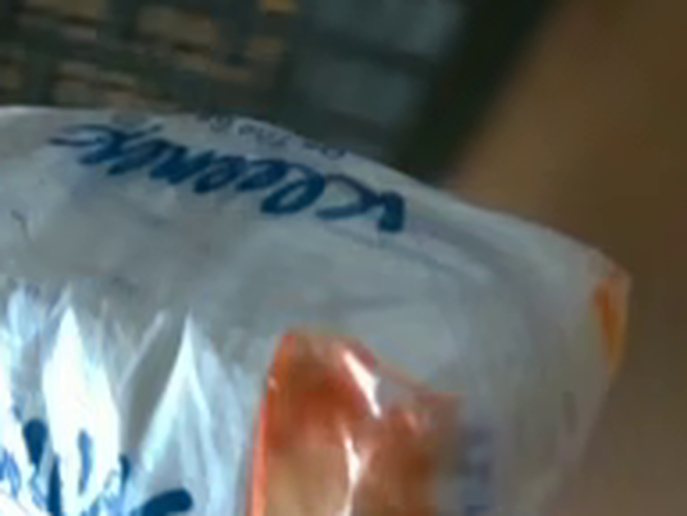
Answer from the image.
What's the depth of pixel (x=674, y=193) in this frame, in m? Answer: approx. 0.405 m
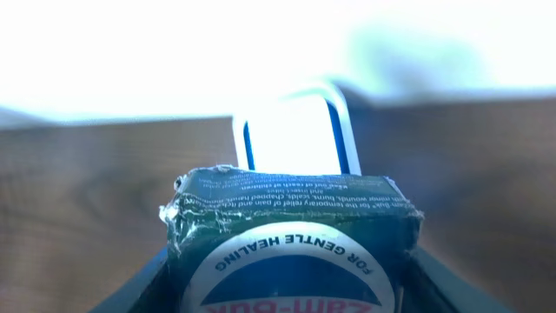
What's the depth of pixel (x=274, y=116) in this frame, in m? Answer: approx. 0.213 m
